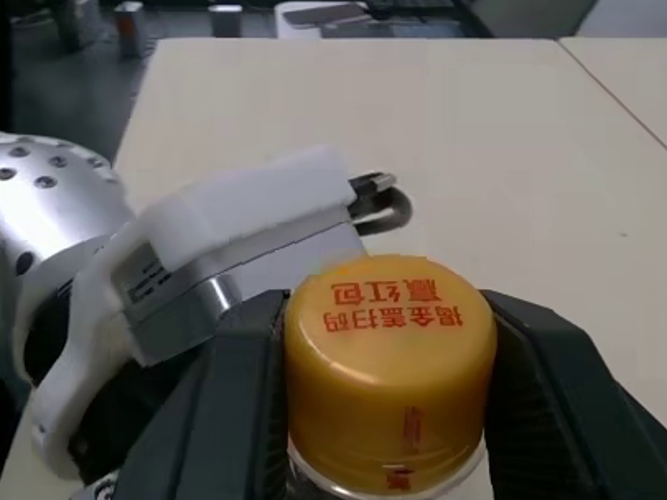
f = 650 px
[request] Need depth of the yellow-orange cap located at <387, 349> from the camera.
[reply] Close to 81 mm.
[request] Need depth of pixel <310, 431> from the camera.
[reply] Close to 85 mm.
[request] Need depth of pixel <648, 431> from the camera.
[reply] Close to 68 mm.
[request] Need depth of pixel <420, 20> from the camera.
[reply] Close to 933 mm.
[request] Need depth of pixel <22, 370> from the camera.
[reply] Close to 204 mm.
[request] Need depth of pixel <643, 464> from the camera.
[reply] Close to 64 mm.
